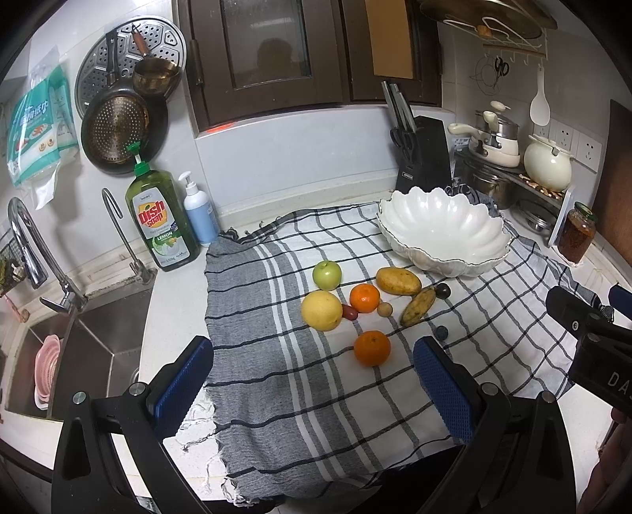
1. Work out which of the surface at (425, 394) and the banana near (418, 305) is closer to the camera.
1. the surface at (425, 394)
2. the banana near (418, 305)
1.
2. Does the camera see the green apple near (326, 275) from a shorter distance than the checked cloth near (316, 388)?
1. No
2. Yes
1.
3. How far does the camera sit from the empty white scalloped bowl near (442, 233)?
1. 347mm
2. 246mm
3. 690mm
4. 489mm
4.
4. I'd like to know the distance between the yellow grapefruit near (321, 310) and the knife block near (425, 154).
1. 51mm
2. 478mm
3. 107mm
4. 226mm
2.
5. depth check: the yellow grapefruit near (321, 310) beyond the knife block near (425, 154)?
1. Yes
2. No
2.
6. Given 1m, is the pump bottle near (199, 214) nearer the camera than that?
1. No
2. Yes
2.
